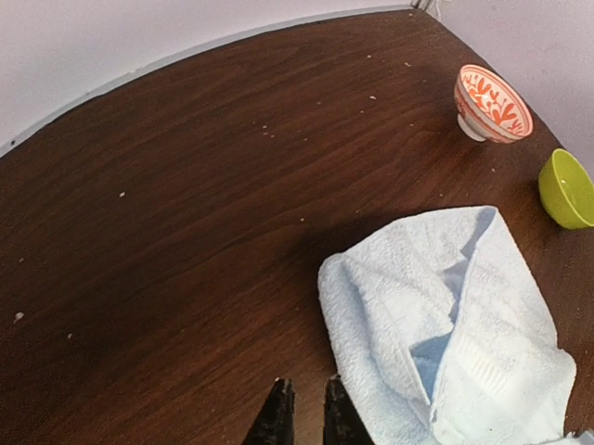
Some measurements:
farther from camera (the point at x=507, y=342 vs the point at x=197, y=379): point at x=507, y=342
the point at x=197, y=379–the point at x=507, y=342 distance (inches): 10.0
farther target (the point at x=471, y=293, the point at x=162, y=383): point at x=471, y=293
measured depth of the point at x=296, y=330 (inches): 8.6
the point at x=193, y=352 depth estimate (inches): 7.8
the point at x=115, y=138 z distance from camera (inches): 9.8
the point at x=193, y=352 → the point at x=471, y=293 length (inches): 8.9
